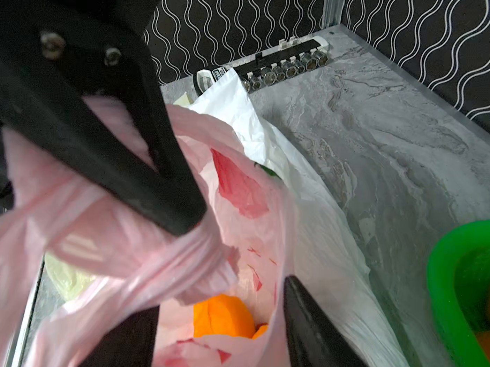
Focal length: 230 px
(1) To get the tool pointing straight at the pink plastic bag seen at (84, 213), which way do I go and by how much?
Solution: Left: 0.036 meters, up: 0.049 meters.
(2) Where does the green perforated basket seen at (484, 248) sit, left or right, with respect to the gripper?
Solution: Right.
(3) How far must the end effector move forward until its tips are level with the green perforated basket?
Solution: About 0.092 meters.
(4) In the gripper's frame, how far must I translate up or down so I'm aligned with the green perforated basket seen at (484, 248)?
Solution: Down: 0.072 meters.
